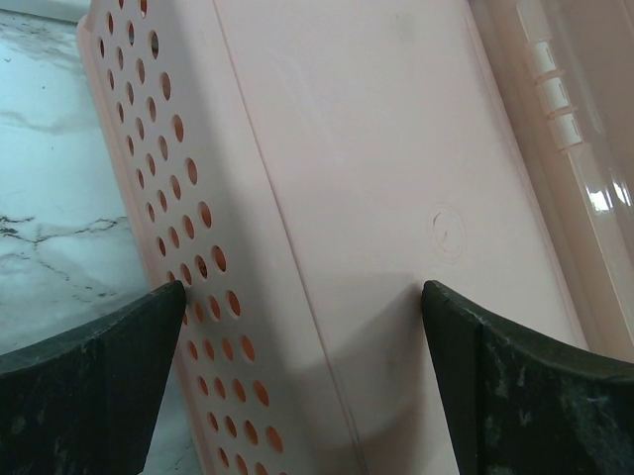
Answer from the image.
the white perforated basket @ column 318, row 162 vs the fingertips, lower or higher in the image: higher
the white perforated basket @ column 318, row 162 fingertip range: 5 centimeters
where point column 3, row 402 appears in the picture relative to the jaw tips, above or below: below
